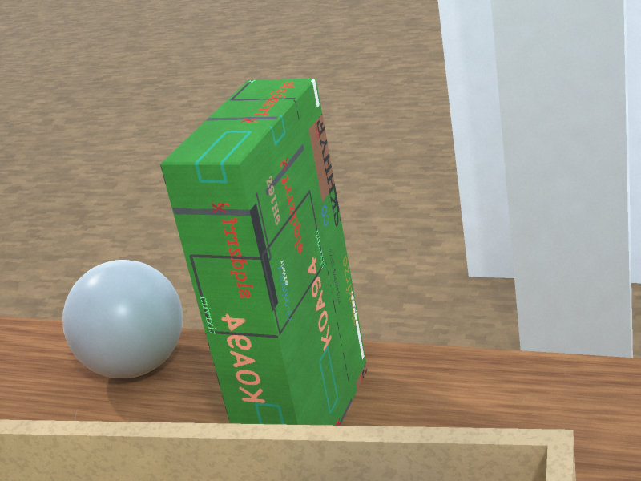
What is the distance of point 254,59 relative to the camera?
3811 millimetres

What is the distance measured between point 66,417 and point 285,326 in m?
0.18

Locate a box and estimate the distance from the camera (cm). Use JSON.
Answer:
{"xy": [269, 256], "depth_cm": 41.7}

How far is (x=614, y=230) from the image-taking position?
5.446ft

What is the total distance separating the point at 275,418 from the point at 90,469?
0.279 ft

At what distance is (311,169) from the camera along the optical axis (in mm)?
457

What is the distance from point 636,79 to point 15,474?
1648mm

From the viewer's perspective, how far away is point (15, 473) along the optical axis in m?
0.43

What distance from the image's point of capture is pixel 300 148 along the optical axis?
444 millimetres

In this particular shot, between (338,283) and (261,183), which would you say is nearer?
(261,183)

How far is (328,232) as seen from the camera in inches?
18.87

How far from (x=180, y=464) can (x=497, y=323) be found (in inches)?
66.45

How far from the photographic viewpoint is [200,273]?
16.67 inches

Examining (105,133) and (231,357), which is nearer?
(231,357)

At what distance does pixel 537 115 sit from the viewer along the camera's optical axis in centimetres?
160.3

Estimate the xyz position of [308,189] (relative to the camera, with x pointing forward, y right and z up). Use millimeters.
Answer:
(454, -5, 23)

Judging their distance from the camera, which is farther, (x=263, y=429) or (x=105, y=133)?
(x=105, y=133)

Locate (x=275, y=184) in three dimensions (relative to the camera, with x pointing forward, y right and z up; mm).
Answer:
(420, -19, 23)
